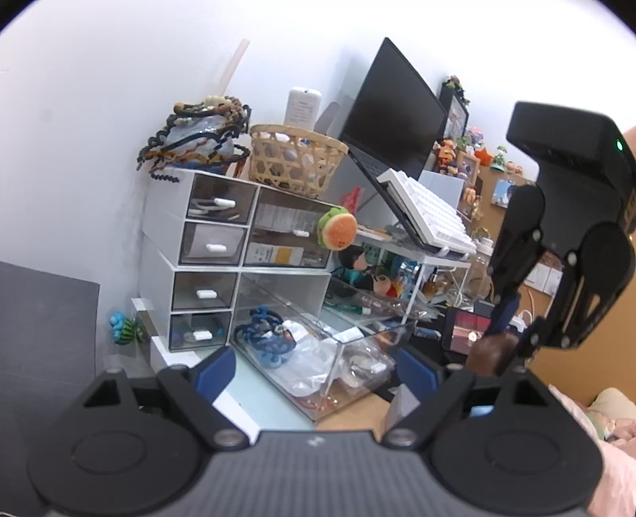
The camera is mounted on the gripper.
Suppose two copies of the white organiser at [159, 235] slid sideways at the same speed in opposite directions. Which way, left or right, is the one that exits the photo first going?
Left.
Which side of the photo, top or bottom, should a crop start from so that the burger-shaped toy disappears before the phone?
Top.
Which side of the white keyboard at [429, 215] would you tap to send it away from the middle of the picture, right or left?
Left.
